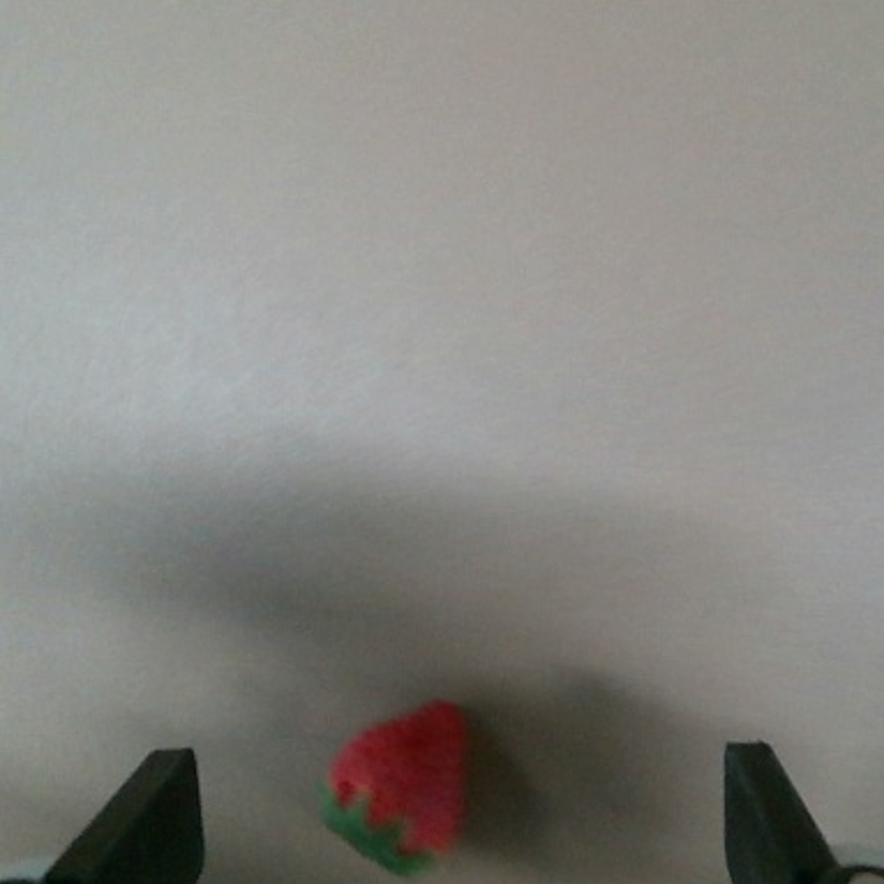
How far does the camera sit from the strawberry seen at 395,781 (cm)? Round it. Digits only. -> 19
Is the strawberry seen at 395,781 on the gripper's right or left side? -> left
